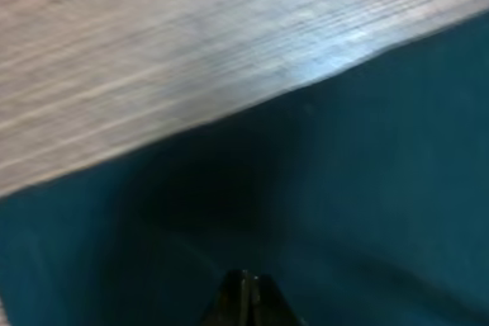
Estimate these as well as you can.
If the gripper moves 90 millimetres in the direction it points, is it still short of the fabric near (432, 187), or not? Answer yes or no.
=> No
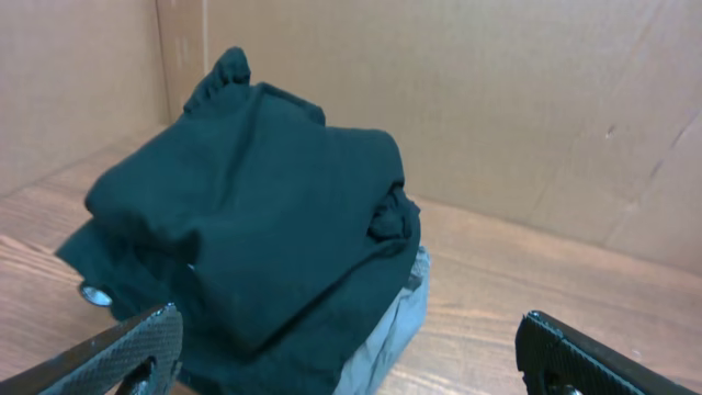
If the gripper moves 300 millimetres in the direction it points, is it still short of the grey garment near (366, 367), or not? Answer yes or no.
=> No
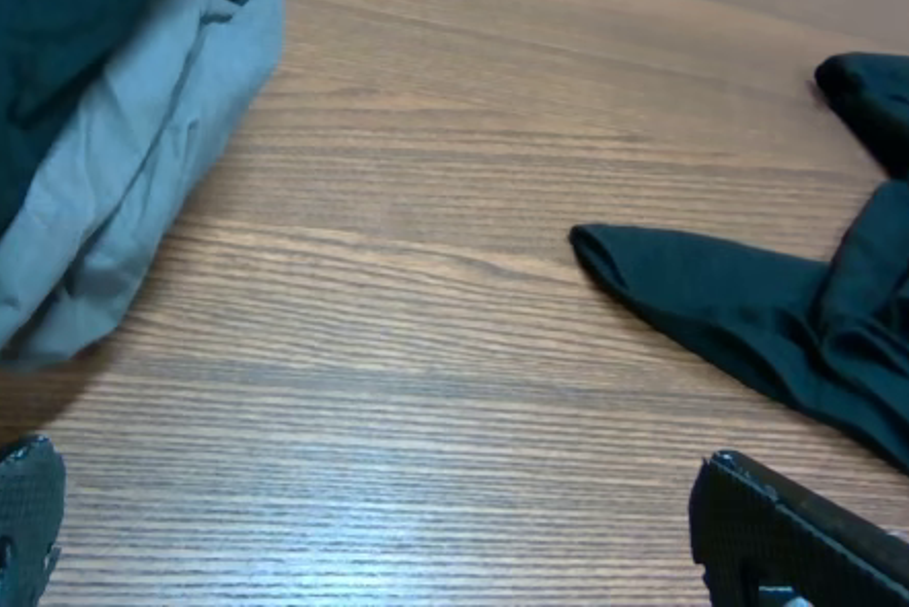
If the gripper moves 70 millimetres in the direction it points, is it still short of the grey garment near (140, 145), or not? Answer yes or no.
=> Yes
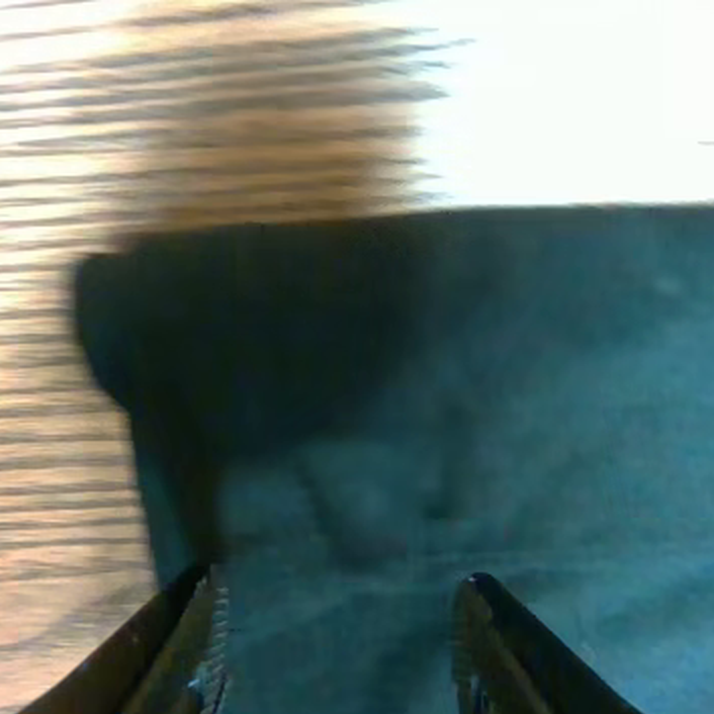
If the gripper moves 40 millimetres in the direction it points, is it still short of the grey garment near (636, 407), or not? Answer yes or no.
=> No
